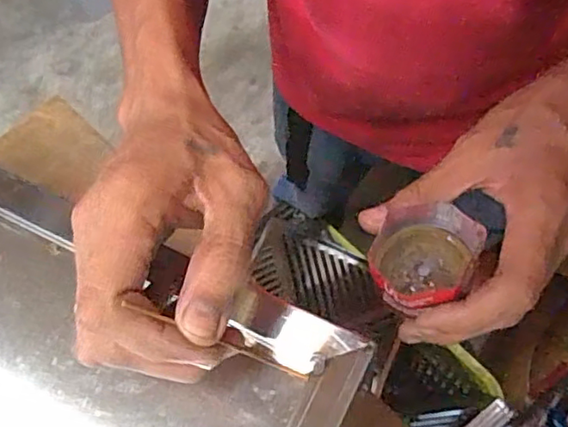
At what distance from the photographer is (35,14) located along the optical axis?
182.7cm

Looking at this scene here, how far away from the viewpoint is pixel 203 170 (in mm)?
248

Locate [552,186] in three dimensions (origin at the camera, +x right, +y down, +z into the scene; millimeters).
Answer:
(125, -13, 278)

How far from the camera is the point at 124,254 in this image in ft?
0.710

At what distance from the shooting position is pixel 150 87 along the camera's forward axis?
29.3cm

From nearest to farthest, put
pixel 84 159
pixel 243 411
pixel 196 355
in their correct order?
pixel 196 355
pixel 243 411
pixel 84 159

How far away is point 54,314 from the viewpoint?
303mm

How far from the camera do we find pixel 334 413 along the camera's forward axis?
252 millimetres

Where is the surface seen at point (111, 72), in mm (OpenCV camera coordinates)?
(-474, -386, 1641)

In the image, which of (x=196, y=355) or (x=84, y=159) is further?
(x=84, y=159)

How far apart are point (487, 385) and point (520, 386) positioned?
0.267 metres

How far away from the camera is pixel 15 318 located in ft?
0.998

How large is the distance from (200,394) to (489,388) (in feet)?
2.426

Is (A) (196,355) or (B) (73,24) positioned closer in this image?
(A) (196,355)

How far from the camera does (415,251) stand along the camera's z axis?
1.044 ft

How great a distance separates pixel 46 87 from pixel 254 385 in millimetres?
1624

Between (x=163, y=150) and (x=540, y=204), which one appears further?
(x=540, y=204)

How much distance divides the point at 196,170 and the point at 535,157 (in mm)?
164

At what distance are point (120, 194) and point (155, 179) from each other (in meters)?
0.015

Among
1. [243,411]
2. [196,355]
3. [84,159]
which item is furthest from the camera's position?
[84,159]

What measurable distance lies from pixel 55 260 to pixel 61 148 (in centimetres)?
36.6

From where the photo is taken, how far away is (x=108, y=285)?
0.695 ft

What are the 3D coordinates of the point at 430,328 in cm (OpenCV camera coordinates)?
(7.1, 5.5, 28.9)
